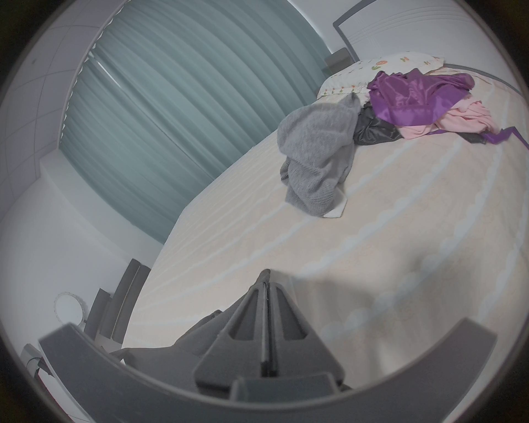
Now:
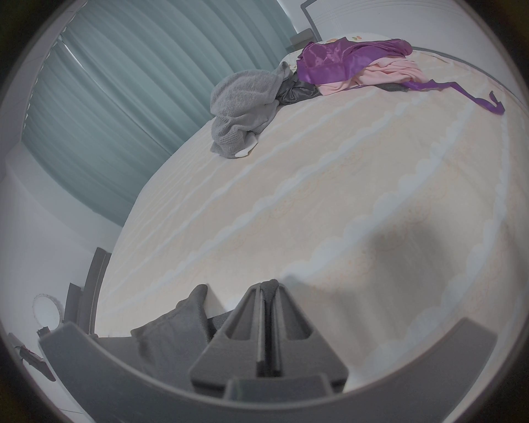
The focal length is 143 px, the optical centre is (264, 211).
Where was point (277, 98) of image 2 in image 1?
[353, 138]
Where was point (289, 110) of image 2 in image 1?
[372, 155]
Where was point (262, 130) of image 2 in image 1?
[345, 178]
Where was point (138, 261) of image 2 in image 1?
[190, 311]
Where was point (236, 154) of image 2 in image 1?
[326, 215]
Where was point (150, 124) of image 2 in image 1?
[191, 148]
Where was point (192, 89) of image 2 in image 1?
[233, 114]
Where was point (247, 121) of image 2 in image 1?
[333, 171]
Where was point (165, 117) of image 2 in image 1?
[207, 141]
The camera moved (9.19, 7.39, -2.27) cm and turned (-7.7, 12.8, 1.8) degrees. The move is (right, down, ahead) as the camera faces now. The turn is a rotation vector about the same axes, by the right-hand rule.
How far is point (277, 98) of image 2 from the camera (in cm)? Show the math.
Match in image 1: (353, 138)
Lens distortion: too large to triangulate
Depth by eye ≈ 28.6 cm
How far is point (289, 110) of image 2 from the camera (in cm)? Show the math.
Match in image 1: (372, 155)
Lens distortion: too large to triangulate
Depth by eye ≈ 26.4 cm
